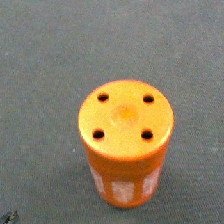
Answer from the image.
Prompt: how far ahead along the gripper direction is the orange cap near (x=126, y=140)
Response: 2.8 centimeters

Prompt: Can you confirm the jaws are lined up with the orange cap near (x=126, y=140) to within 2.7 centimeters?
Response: yes

